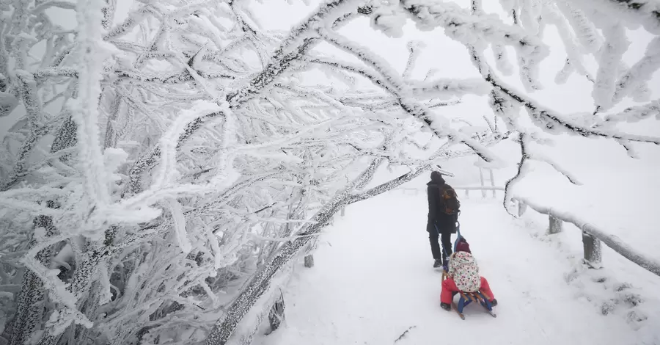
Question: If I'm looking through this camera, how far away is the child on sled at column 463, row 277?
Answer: 3.83 metres

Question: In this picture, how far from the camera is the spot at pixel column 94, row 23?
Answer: 1.41 metres

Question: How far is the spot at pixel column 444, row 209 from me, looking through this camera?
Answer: 4.98 metres

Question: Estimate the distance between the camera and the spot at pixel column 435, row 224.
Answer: 5.11 metres

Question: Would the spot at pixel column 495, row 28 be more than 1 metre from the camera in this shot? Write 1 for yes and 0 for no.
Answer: 1

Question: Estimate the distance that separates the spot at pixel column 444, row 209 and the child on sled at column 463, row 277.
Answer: 1.36 metres

